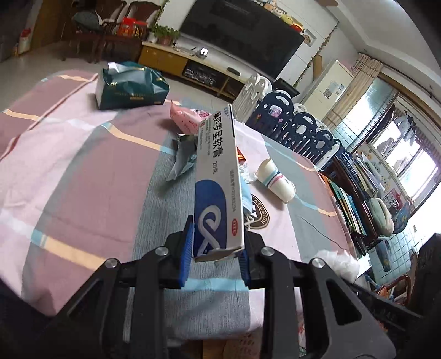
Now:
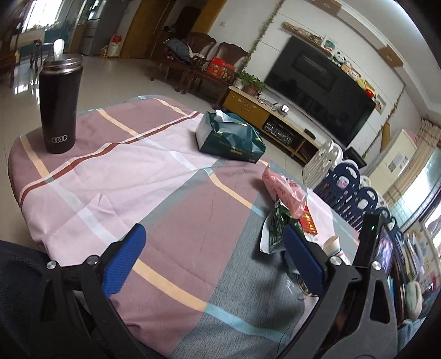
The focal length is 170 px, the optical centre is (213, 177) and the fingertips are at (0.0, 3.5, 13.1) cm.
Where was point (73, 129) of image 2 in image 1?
out of view
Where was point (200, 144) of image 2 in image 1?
[98, 103]
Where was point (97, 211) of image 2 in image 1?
[12, 207]
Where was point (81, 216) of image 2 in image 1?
[1, 219]
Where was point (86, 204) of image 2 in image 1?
[2, 206]
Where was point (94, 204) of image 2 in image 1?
[8, 202]
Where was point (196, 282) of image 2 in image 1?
[112, 245]
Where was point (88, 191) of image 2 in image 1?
[3, 193]
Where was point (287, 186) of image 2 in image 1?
[195, 117]
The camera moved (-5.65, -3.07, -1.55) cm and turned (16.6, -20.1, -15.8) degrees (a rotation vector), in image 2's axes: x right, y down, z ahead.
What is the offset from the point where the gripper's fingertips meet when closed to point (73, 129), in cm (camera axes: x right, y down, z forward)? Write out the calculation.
Match in image 1: out of view, so can't triangulate
Depth ≈ 20.2 cm
Right of the camera ≈ -23.2 cm
Down from the camera ≈ -8.0 cm
Offset = (right, down, depth) - fingertips = (-23.2, -8.0, 20.2) - (0.0, 3.5, 13.1) = (-23.2, -11.5, 7.1) cm
Is that point where the fingertips would close? no
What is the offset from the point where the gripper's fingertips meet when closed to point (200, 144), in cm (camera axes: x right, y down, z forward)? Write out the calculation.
Match in image 1: (98, 103)
Lens distortion: too large to triangulate
Depth ≈ 37.2 cm
Right of the camera = (x - centre x) · depth / focal length = (200 - 213) · 37.2 / 170 = -2.8 cm
Down from the camera = (y - centre y) · depth / focal length = (144 - 177) · 37.2 / 170 = -7.2 cm
Offset = (right, down, depth) - fingertips = (-2.8, -7.2, 37.2) - (0.0, 3.5, 13.1) = (-2.8, -10.7, 24.1) cm
Is that point where the fingertips would close? no
